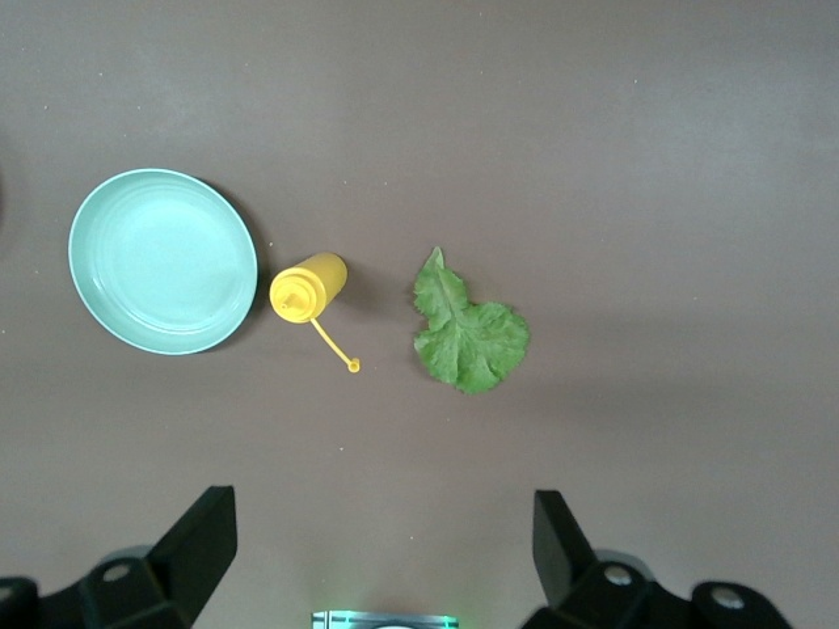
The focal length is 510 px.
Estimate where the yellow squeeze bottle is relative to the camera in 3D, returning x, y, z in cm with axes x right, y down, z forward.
(-9.6, -2.3, 41.1)
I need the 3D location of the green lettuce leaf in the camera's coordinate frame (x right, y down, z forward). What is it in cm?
(5.3, 3.3, 57.2)
